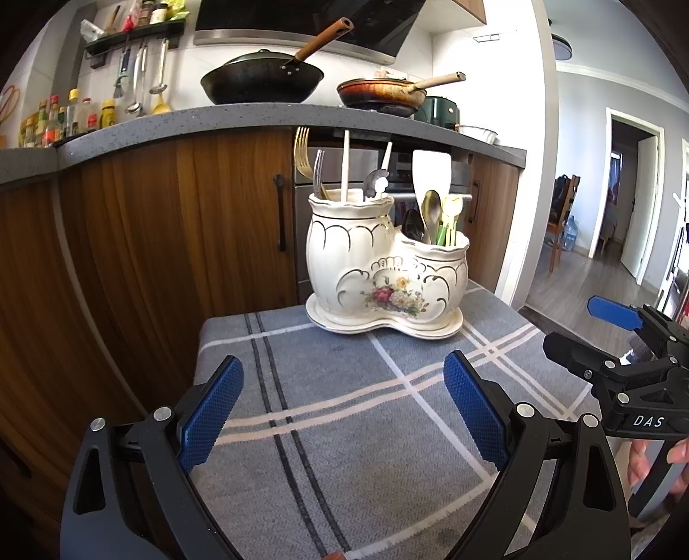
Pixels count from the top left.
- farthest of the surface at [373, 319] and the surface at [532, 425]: The surface at [373, 319].
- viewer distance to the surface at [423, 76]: 108 centimeters.
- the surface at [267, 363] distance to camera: 25 centimeters.
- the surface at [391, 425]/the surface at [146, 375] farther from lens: The surface at [146, 375].
